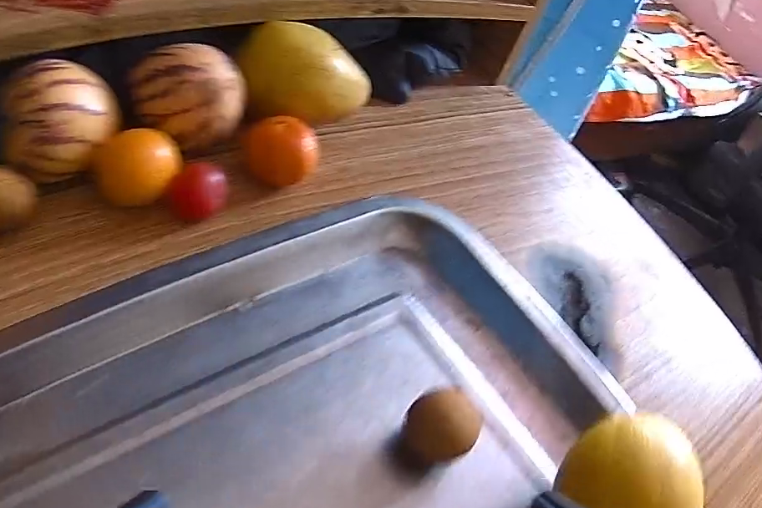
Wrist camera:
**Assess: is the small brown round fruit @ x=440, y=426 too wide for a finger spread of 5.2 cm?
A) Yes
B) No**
B

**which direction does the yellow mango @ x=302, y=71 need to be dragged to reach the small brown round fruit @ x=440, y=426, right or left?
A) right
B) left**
A

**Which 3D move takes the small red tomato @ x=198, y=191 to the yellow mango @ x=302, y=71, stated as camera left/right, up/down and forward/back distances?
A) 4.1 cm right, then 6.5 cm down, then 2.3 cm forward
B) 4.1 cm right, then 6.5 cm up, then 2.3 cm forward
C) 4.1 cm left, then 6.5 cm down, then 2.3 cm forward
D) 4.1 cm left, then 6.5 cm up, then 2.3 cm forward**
B

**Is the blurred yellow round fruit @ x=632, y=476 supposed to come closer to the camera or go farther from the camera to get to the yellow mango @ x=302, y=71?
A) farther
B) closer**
A

